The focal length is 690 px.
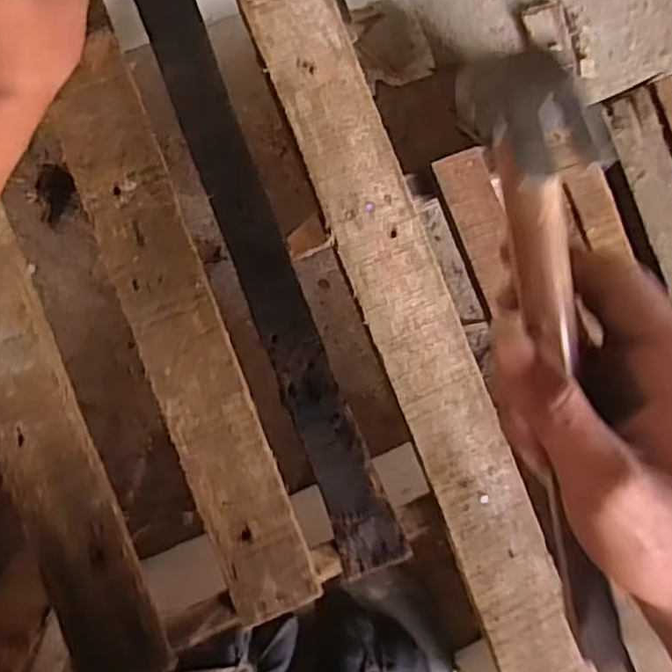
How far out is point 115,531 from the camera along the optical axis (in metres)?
0.35

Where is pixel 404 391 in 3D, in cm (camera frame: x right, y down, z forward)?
(3.7, 3.0, 38.7)

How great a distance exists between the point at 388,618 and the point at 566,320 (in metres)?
0.36

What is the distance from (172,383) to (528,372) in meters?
0.19

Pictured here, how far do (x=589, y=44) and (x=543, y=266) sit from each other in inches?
16.71

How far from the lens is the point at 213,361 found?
36.1 centimetres

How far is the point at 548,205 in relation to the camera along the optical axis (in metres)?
0.24

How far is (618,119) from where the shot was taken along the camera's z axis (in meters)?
0.41

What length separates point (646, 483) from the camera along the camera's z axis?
0.23 m

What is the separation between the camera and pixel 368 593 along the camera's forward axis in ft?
1.78

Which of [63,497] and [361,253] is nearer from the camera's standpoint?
[63,497]

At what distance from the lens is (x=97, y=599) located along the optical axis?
34.6cm

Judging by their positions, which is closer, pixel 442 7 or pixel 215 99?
pixel 215 99

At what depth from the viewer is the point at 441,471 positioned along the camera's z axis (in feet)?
1.28

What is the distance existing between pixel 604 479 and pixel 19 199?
44.2 centimetres

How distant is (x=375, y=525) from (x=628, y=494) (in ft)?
0.54

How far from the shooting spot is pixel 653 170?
1.346 feet

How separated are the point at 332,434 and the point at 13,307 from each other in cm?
17.3

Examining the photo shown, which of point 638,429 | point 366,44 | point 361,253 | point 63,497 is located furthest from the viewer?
point 366,44

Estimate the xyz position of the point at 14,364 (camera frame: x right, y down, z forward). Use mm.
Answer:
(-161, 14, 340)

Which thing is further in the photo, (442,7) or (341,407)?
(442,7)

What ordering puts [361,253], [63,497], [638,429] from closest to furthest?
[638,429] → [63,497] → [361,253]

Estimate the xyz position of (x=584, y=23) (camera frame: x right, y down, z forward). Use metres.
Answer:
(0.210, -0.266, 0.575)
